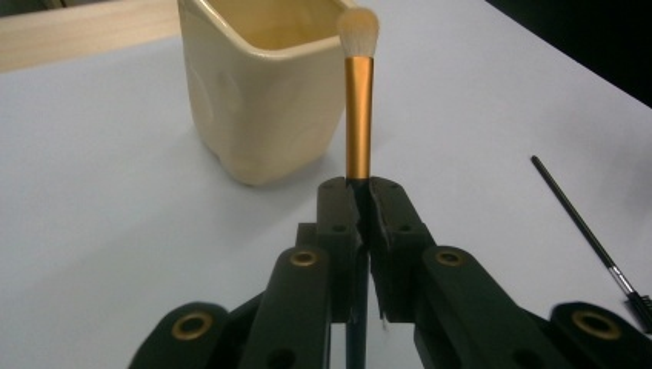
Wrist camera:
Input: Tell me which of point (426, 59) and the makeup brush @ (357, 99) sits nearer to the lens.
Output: the makeup brush @ (357, 99)
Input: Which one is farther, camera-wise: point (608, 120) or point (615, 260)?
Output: point (608, 120)
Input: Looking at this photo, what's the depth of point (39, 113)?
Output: 22.2 cm
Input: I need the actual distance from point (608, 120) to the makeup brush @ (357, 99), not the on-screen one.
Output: 45.4 cm
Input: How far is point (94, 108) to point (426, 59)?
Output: 32.2 cm
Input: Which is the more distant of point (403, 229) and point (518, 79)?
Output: point (518, 79)
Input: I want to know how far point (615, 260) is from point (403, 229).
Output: 30.4 cm
